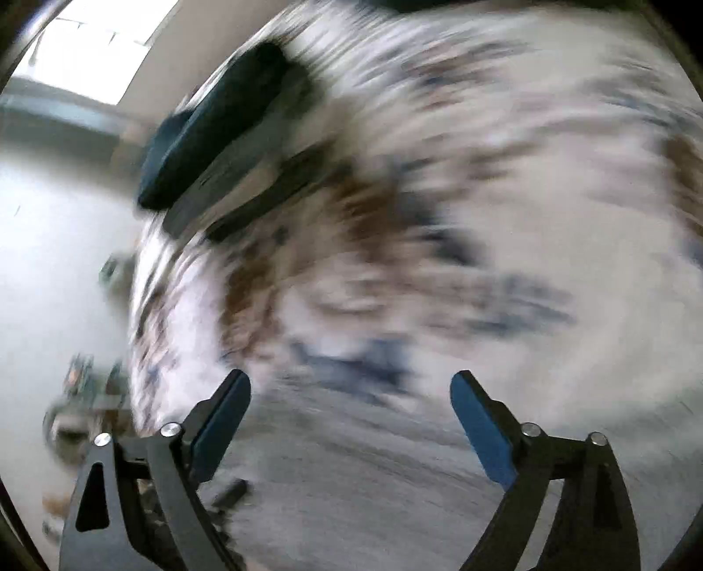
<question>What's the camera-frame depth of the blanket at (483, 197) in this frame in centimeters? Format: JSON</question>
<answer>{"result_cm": 12.4}</answer>
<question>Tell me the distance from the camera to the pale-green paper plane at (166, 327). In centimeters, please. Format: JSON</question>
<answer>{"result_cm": null}</answer>
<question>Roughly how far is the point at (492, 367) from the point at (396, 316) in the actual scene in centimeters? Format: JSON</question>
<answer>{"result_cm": 5.9}</answer>
